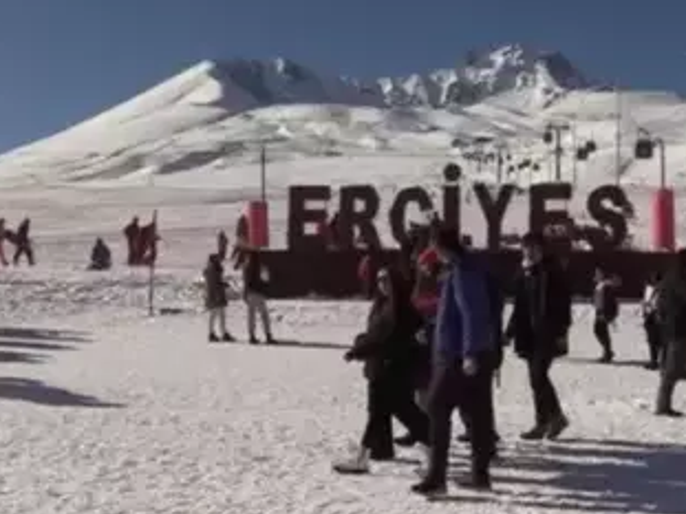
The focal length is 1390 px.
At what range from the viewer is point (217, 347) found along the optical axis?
18.8m

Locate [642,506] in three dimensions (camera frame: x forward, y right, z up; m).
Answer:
(7.43, 1.62, -1.35)

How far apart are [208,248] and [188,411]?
29.7 metres

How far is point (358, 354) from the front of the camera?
8274 millimetres

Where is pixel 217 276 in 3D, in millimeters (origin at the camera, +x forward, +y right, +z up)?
(19752, -1773, -281)

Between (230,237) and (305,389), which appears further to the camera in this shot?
(230,237)

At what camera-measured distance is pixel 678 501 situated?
7.54 meters

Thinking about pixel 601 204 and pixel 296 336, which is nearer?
pixel 296 336

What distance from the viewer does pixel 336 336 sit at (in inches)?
821

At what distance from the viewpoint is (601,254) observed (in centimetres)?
2615

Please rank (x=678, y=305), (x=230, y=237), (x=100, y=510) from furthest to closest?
(x=230, y=237) → (x=678, y=305) → (x=100, y=510)

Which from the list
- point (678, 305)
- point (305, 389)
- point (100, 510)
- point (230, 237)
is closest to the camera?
point (100, 510)

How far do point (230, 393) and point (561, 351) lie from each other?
14.8 ft

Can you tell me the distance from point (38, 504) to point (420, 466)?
2.43m

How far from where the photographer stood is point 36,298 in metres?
26.0

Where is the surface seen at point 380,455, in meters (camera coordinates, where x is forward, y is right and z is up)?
(8.75, 0.24, -1.25)

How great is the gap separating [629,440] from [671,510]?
2.72m

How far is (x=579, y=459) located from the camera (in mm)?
9044

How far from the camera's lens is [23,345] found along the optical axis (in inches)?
727

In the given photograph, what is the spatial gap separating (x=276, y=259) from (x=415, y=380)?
62.0ft

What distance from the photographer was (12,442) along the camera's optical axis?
9730mm

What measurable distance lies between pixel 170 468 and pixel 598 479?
263cm

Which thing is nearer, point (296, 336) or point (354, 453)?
point (354, 453)
